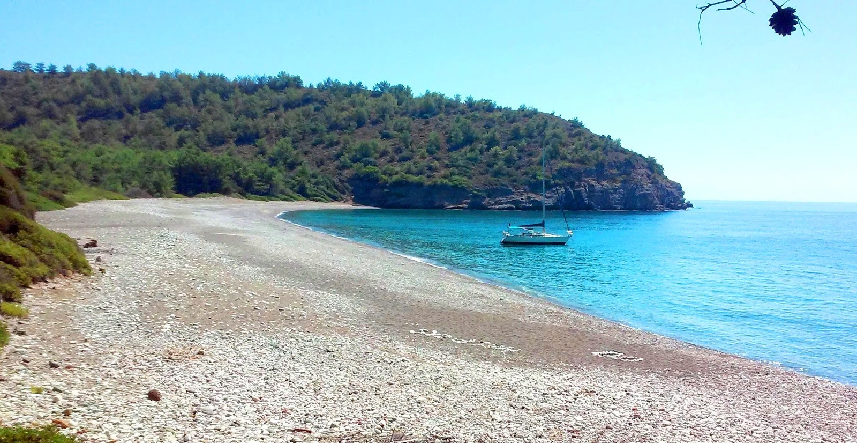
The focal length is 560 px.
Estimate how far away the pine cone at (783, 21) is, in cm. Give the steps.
Opposite edges: (768, 21), (798, 21)
Actual size ≈ 19.4 cm
Size in pixels = 798 − 768 = 30 px
Depth = focal length × actual size / size in pixels = 560 × 19.4 / 30 = 362.1 cm
